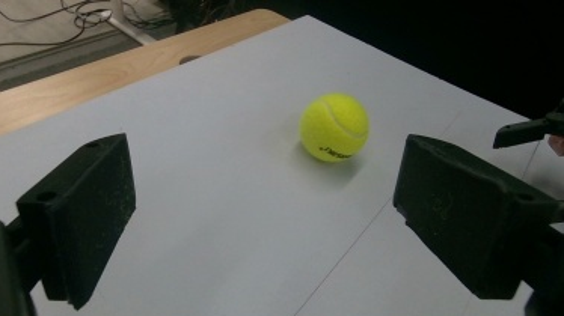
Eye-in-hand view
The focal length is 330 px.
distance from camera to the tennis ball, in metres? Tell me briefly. The depth is 0.291 m.
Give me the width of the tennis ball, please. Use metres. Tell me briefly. It measures about 0.063 m.
